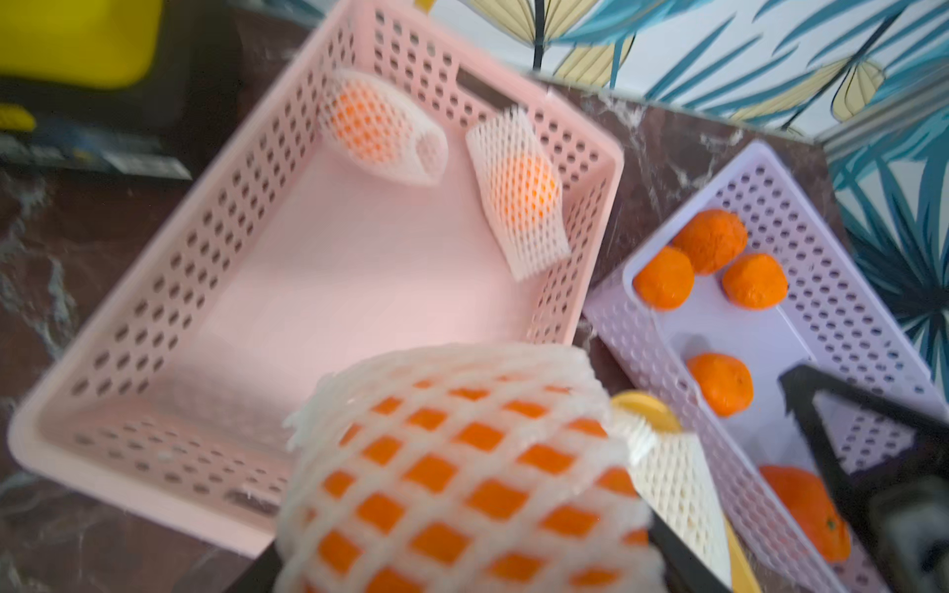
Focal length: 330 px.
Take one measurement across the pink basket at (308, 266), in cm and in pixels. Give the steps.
Physical size ≈ 35.4 cm
Edges: (174, 528), (525, 80)
Size in the image = √((525 − 174)² + (528 − 80)²) = 569 px
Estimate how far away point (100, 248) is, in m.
0.242
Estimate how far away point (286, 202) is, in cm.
28.1
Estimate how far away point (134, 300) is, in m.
0.178
